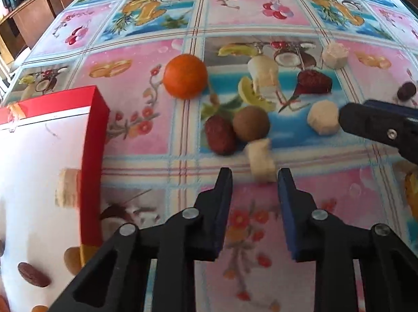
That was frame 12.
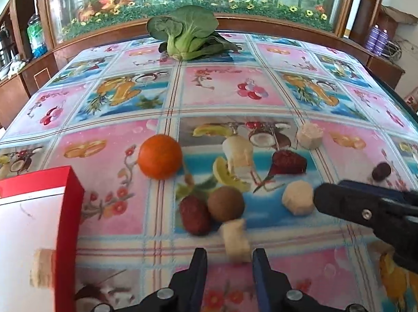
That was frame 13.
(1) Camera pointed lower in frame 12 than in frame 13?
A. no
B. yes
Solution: B
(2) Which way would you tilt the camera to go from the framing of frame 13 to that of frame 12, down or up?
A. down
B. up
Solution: A
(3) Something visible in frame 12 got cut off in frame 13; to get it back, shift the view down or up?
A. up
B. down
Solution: B
